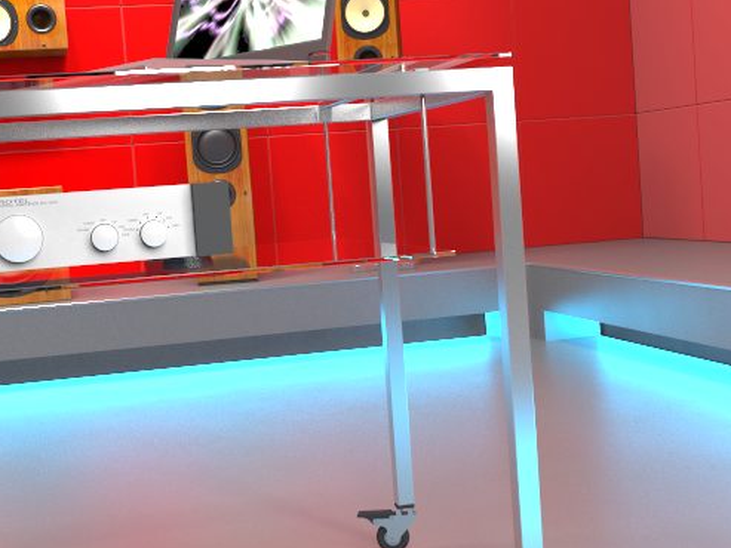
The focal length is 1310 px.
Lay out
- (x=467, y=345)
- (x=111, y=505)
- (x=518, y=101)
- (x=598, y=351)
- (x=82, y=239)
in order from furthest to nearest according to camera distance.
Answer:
(x=518, y=101)
(x=467, y=345)
(x=598, y=351)
(x=111, y=505)
(x=82, y=239)

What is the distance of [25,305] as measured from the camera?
13.3ft

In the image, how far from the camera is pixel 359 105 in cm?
192

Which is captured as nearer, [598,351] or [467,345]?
[598,351]

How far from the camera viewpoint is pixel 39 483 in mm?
2659

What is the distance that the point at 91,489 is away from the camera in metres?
2.57

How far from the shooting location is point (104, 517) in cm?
234

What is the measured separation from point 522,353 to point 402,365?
1.74ft

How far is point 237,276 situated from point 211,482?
185cm

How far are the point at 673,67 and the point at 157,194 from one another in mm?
3863

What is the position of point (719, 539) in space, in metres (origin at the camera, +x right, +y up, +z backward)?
(0.52, -0.39, -1.93)

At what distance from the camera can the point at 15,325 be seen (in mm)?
3947

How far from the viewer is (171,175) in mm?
4821

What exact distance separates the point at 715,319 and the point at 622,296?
0.52 meters

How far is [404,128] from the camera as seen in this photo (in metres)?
5.03

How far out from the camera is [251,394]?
3.60 metres

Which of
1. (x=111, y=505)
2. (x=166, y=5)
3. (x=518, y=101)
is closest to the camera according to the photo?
(x=111, y=505)

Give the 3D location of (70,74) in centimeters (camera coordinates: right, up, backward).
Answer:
(-29, 20, -131)

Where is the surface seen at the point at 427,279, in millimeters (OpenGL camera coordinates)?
(202, -16, -4257)

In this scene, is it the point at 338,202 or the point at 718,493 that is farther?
the point at 338,202

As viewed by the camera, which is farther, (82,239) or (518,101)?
(518,101)

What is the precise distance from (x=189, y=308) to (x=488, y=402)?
122cm

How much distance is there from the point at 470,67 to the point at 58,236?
20.1 inches
